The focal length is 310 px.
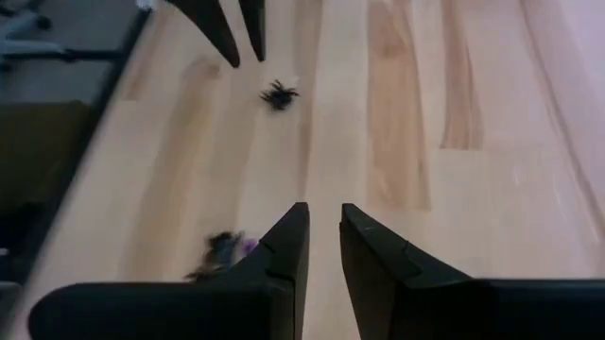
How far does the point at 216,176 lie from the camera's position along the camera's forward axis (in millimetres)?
236

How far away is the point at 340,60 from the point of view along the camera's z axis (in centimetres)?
27.6

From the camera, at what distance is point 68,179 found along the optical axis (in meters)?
0.248

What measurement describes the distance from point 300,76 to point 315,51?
3.2cm

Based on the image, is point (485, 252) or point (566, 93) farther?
point (566, 93)

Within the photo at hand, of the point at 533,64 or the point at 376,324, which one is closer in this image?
the point at 376,324

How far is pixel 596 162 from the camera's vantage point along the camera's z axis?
0.686 feet

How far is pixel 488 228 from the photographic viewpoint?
0.198 meters

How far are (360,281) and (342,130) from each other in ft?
0.564

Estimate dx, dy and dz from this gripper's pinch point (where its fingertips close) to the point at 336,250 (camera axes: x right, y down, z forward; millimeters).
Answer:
(14, 35, 92)

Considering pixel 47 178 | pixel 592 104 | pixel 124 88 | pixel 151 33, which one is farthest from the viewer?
pixel 151 33

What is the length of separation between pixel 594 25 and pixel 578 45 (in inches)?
1.11

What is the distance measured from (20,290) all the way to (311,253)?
19.7 cm

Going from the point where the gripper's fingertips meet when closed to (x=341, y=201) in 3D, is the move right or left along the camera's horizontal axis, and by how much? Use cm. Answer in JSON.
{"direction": "right", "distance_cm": 1.9}

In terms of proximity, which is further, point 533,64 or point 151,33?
point 151,33

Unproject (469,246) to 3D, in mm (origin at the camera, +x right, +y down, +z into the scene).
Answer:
(108, 49, 194)

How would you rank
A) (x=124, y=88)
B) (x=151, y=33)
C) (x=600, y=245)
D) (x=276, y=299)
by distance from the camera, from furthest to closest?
(x=151, y=33)
(x=124, y=88)
(x=600, y=245)
(x=276, y=299)

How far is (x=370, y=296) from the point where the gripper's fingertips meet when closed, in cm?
3.6

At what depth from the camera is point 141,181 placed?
241mm

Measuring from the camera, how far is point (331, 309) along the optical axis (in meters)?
0.186

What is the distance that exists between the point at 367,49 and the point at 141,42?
0.231 meters

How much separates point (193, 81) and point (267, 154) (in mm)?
110

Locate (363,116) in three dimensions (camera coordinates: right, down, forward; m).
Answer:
(0.052, -0.042, 0.247)

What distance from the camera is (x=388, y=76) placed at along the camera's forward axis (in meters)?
0.263

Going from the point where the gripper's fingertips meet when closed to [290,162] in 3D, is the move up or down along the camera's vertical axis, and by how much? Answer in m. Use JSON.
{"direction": "up", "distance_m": 0.023}

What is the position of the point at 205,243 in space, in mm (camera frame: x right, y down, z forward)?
(-65, 52, 213)

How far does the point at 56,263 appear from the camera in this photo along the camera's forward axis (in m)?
0.218
